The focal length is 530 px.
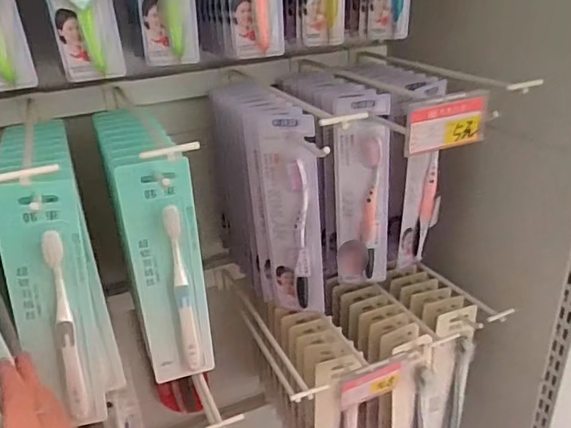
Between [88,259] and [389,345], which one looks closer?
[88,259]

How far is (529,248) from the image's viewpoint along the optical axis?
0.648 m

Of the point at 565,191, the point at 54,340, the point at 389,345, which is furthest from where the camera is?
the point at 389,345

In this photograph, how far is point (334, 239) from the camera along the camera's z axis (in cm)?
63.2

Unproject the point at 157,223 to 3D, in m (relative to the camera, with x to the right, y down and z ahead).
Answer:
(-0.108, 0.008, 0.444)

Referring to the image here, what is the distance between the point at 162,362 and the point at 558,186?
461 millimetres

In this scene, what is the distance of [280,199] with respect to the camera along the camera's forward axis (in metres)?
0.530

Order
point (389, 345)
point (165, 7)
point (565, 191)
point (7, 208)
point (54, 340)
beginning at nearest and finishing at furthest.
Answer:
1. point (7, 208)
2. point (54, 340)
3. point (165, 7)
4. point (565, 191)
5. point (389, 345)

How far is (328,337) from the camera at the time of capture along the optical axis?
2.120ft

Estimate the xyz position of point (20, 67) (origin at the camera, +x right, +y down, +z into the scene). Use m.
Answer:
(-0.232, -0.128, 0.460)

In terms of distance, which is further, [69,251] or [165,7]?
[165,7]

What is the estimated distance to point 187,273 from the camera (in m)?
0.474

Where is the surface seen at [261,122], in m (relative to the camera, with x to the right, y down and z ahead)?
(-0.023, -0.088, 0.503)

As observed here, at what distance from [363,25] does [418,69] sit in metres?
0.092

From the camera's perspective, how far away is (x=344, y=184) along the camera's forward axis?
1.882 ft

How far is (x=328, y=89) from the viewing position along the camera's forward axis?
23.18 inches

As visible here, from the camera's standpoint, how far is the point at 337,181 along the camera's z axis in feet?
1.882

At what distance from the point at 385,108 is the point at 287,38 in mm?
126

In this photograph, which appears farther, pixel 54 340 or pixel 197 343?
pixel 197 343

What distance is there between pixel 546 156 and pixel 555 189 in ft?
0.128

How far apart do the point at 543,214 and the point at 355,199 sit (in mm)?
226

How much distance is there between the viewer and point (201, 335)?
0.520 m

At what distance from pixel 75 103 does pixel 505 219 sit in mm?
543
